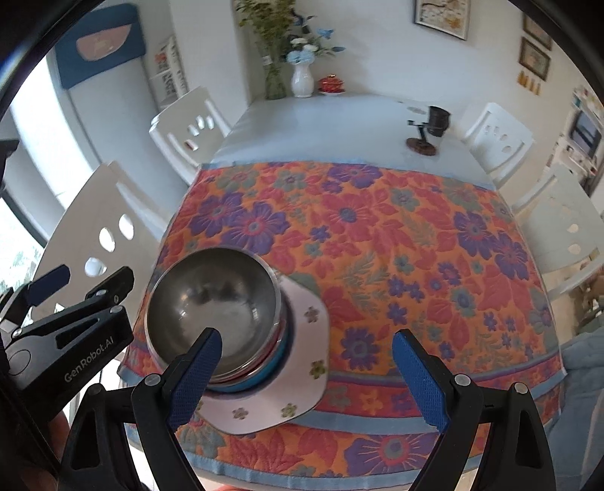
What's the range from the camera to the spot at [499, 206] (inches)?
I'd estimate 15.2 in.

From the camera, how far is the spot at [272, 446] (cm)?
Its depth is about 20.5 cm.

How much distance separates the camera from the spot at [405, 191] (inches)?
16.0 in, roughly.

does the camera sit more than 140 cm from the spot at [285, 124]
no

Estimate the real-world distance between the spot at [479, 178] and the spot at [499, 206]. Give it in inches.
Best guess: 4.7 in.

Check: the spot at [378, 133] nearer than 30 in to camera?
yes

